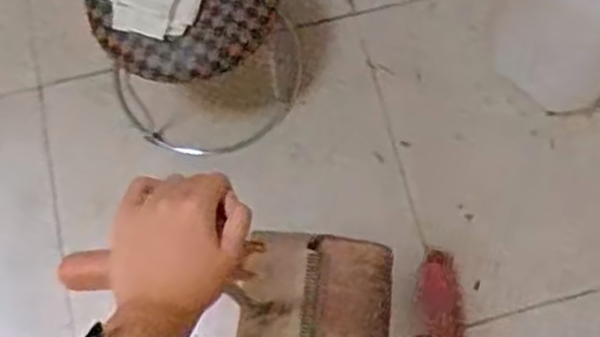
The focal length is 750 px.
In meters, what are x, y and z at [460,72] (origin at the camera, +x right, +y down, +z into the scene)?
(0.289, -0.173, 1.329)

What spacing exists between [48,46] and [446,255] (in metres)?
0.81

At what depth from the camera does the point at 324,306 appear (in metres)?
1.26

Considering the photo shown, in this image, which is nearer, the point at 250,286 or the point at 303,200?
the point at 250,286

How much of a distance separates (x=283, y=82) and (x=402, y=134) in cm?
23.7

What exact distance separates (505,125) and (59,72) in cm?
81.6

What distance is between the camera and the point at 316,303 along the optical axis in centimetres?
125.2

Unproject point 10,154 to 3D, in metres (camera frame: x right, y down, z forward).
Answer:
(-0.526, -0.029, 1.400)

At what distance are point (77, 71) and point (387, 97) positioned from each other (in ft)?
1.86

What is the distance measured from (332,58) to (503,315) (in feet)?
1.80

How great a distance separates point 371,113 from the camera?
4.411 feet

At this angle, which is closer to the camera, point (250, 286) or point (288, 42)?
point (250, 286)

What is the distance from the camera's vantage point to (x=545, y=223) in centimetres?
135.0

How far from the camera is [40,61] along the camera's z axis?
54.71 inches

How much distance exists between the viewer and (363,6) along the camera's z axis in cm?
138.2

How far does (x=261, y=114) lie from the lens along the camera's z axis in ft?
4.55

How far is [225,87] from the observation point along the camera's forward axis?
1390 mm

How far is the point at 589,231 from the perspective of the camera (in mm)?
1349

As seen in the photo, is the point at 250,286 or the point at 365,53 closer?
the point at 250,286

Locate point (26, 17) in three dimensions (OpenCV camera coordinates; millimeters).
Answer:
(-515, -287, 1420)

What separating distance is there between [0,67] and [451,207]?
85.6cm
